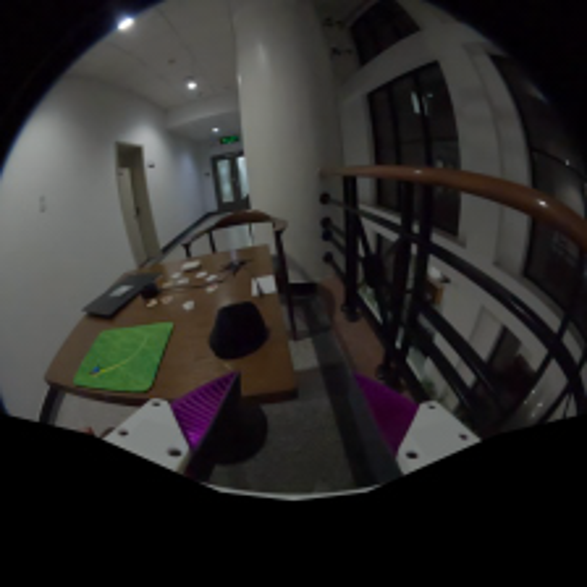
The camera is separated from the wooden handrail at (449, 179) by 33.3 centimetres.
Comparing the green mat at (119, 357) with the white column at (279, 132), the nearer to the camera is the green mat.
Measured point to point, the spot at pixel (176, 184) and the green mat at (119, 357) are 500.6 centimetres apart.
